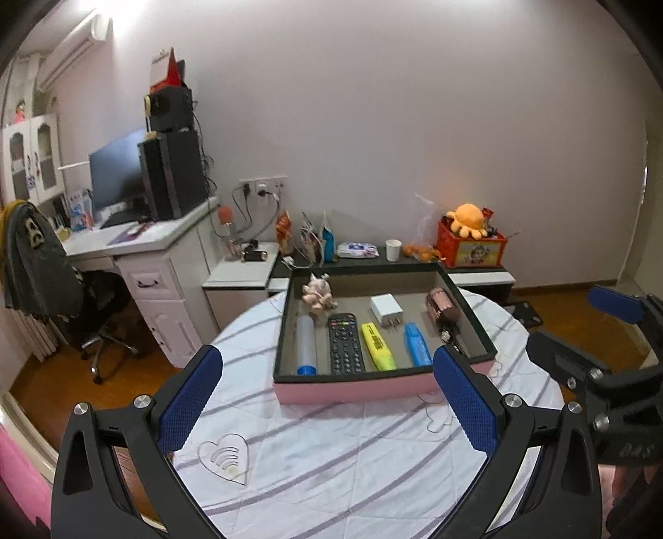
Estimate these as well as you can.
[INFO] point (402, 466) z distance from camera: 21 centimeters
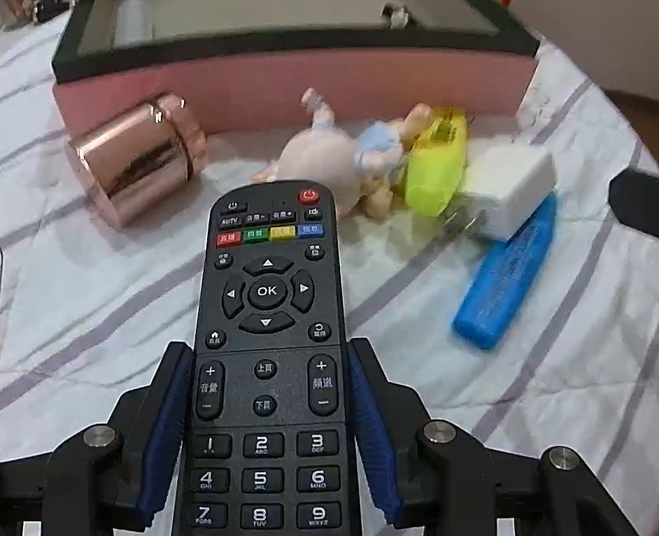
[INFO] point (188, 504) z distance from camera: 9 centimeters
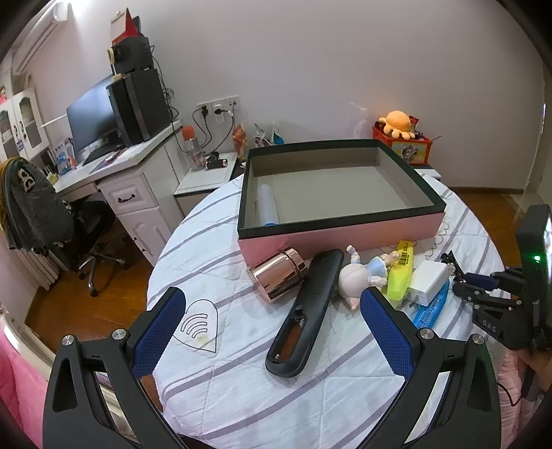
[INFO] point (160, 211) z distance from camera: 88 centimeters
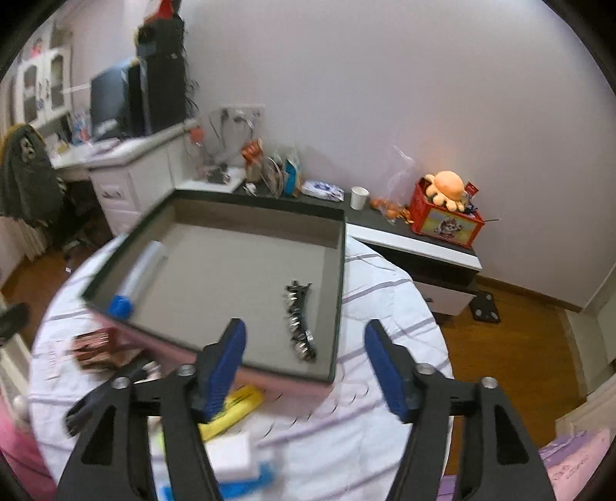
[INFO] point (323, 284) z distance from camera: 29 centimeters
